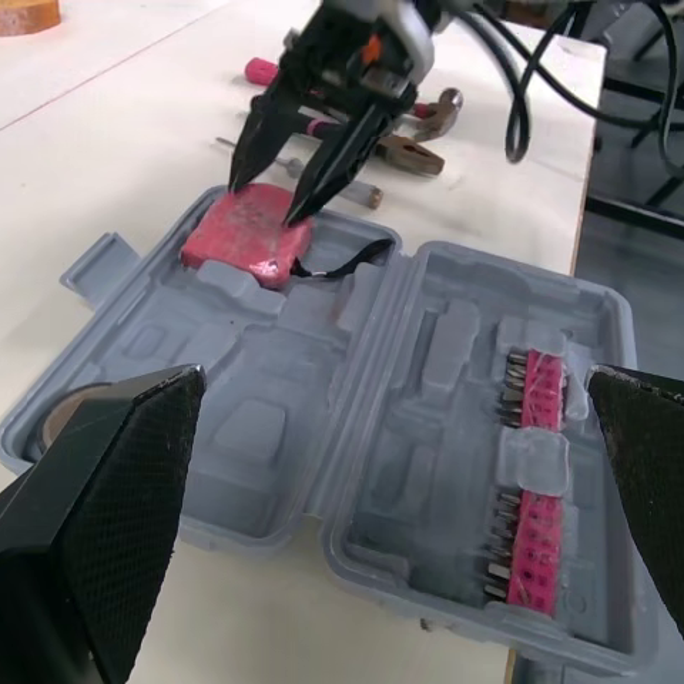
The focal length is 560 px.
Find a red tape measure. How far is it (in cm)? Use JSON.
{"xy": [248, 235], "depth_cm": 30.4}
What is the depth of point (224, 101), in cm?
45.2
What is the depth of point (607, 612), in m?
0.199
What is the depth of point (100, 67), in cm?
47.7
